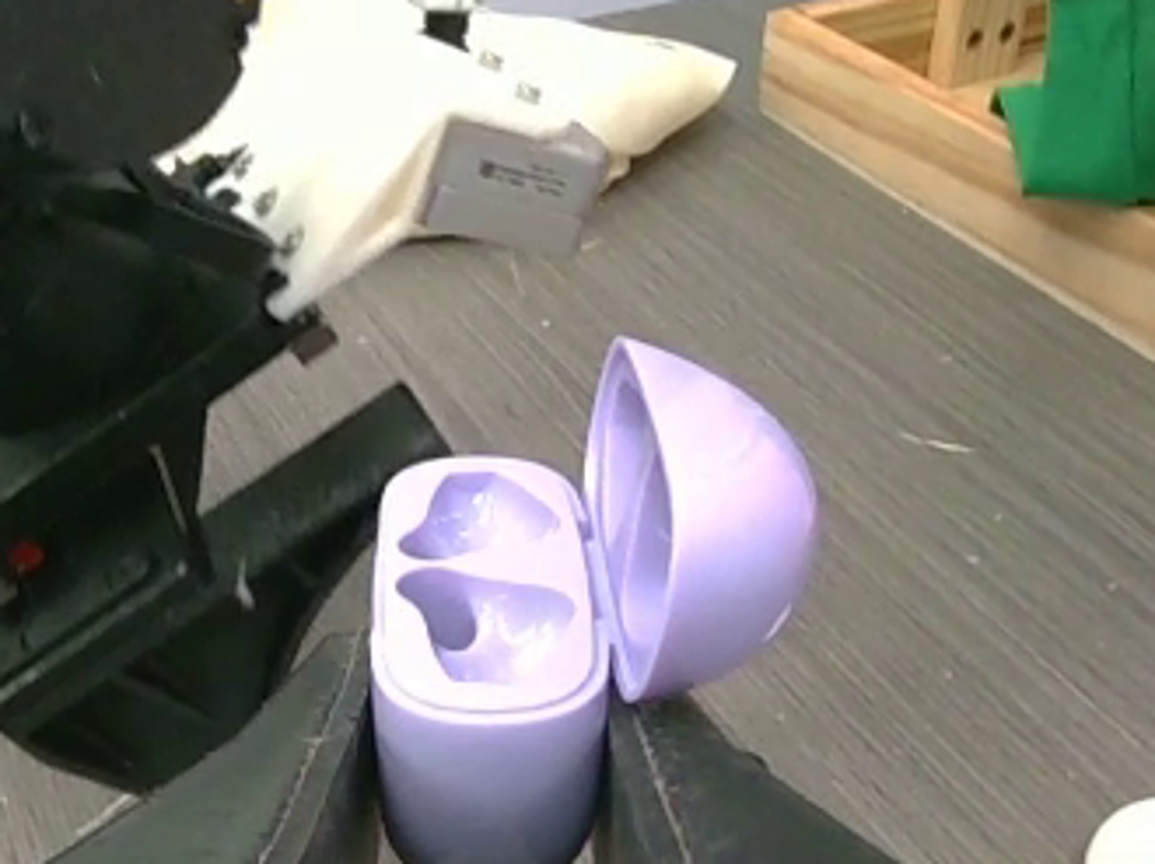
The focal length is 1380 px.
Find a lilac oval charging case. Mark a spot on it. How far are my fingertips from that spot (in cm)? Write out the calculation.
Where the fingertips would meet: pixel (486, 667), depth ≈ 14.9 cm
Lilac oval charging case: pixel (530, 592), depth ≈ 12.4 cm
Ahead = object depth − fingertip depth = 12.4 − 14.9 = -2.5 cm
Right of the fingertips ≈ 0.4 cm
Down from the fingertips ≈ -1.0 cm
Straight-line distance = √(ahead² + right² + down²) = √((-2.5)² + 0.4² + (-1.0)²) = 2.7 cm
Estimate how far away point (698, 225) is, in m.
0.612
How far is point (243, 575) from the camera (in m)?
0.253
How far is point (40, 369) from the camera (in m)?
0.252
